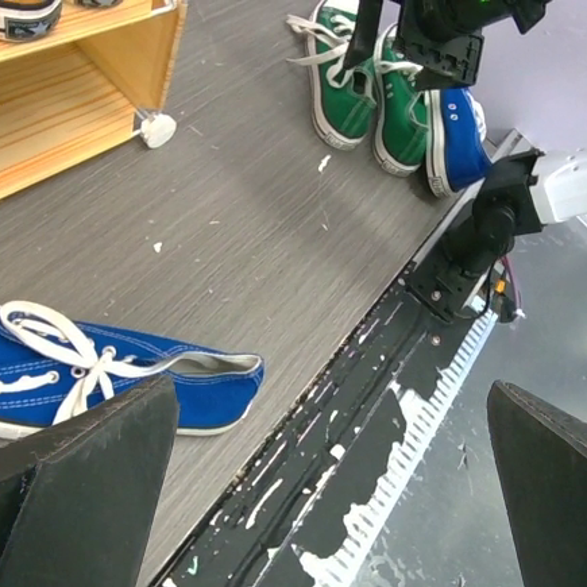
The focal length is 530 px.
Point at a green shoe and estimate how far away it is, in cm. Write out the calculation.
Pixel: (343, 93)
Endpoints: (310, 81), (371, 66)
Span in the image = √((371 - 310)² + (81 - 66)²) = 63 px
Actual span ≈ 7.6 cm
Distance = focal length × actual span / span in the image = 530 × 7.6 / 63 = 63.9 cm
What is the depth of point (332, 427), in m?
0.497
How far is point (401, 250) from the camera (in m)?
0.627
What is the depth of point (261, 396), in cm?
47.8
